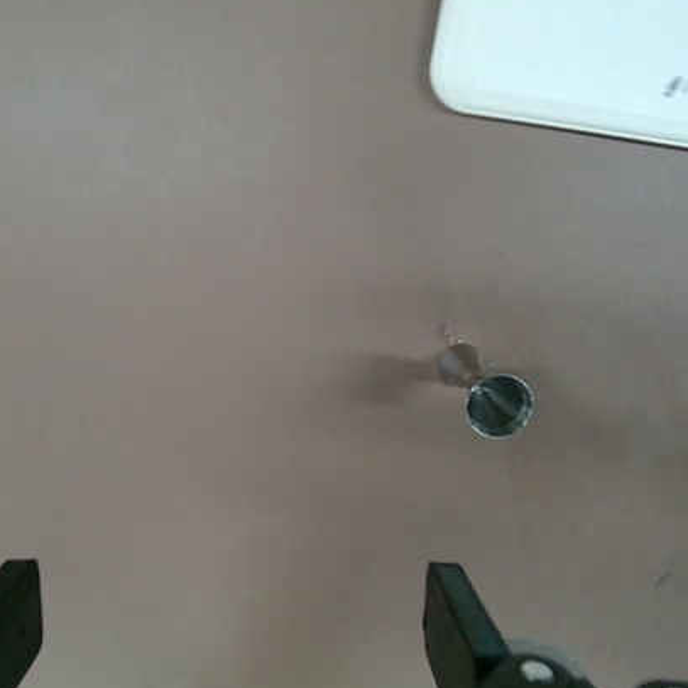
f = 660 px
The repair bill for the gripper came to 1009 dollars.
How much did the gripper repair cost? 1009 dollars
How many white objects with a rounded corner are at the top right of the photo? There is one.
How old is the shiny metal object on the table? The photo doesn't show how old it is, so I can't tell.
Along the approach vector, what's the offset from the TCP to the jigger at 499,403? 30.6 centimetres
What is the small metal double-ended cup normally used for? Measuring liquids for drinks
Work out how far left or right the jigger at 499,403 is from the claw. 17.1 centimetres to the right
